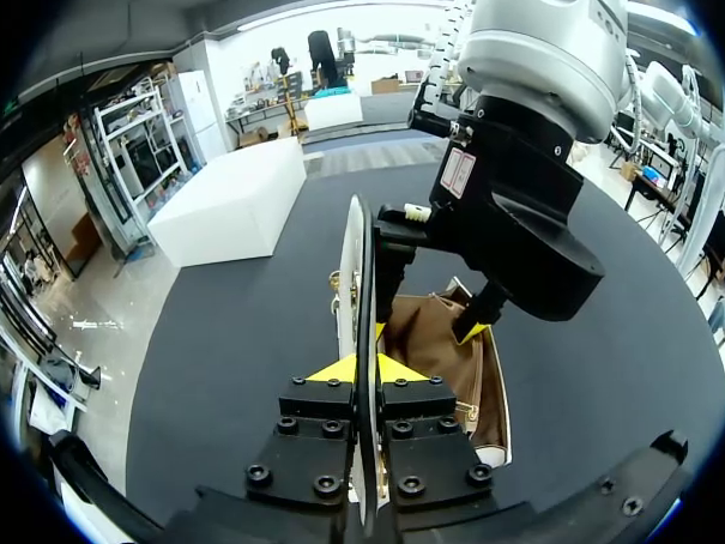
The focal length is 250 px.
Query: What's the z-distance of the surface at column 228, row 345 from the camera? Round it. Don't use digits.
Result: thirty-six centimetres
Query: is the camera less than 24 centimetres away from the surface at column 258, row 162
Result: nope
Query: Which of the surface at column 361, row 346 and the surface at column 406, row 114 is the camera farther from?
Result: the surface at column 406, row 114
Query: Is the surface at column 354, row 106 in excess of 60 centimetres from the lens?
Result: yep
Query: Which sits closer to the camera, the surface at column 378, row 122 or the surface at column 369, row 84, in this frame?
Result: the surface at column 378, row 122
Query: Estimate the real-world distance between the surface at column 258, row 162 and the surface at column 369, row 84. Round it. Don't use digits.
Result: four hundred sixty centimetres
